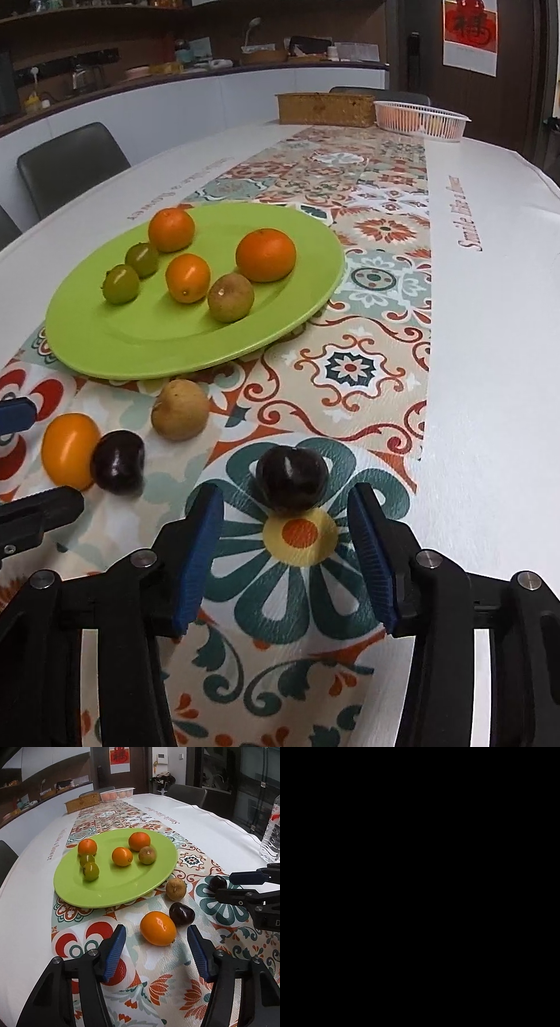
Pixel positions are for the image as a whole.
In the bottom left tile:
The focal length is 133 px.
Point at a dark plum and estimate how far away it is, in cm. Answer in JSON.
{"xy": [181, 914], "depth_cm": 12.9}
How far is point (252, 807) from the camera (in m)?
0.855
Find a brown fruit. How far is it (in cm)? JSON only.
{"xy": [175, 886], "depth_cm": 15.4}
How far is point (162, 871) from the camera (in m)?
0.178
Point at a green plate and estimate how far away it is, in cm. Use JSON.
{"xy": [76, 887], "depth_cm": 17.0}
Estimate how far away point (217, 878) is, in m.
0.163
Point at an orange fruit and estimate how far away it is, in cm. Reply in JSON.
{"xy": [157, 928], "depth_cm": 11.7}
